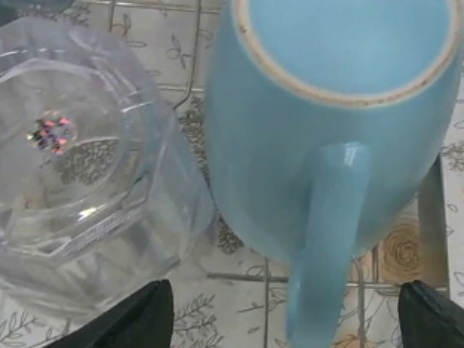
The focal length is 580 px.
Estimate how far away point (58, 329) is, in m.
0.26
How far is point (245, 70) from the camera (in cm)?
14.1
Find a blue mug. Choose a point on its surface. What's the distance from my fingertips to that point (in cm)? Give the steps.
Where the fingertips would meet: at (287, 297), depth ≈ 14.9 cm
Blue mug: at (332, 85), depth ≈ 13.6 cm
Ahead = object depth - fingertip depth = 13.6 - 14.9 = -1.3 cm
Right of the fingertips ≈ 1.1 cm
Down from the fingertips ≈ -5.1 cm
Total distance = sqrt(ahead^2 + right^2 + down^2) = sqrt((-1.3)^2 + 1.1^2 + (-5.1)^2) = 5.4 cm
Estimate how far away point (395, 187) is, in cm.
16.5
